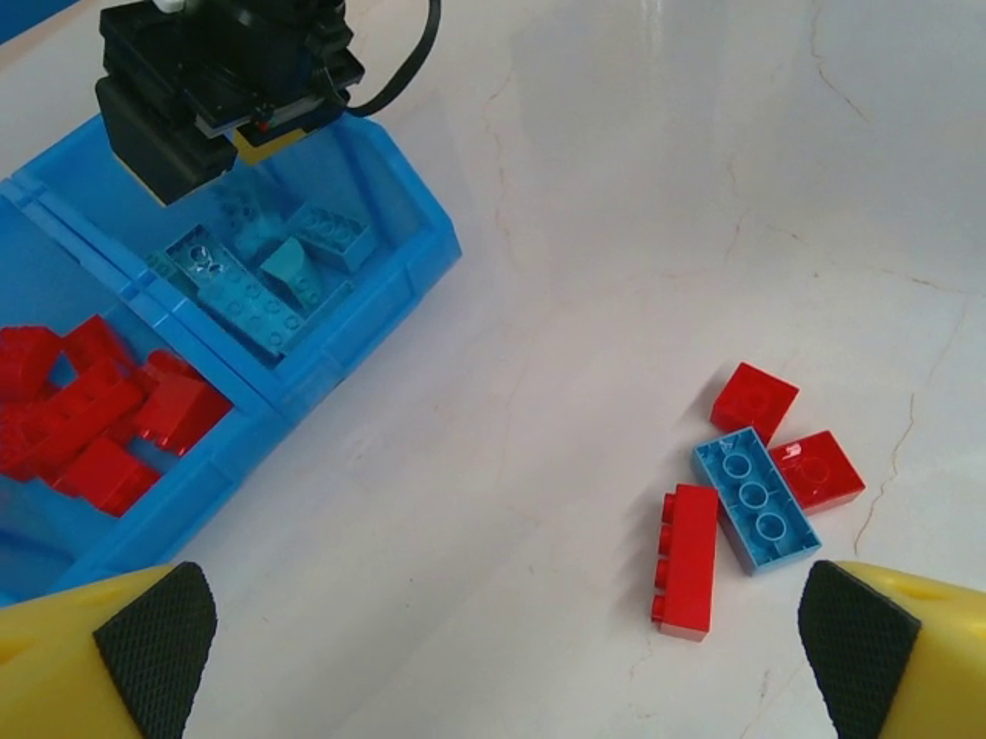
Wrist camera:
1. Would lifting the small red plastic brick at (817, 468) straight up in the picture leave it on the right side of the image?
yes
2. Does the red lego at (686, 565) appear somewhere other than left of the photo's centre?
yes
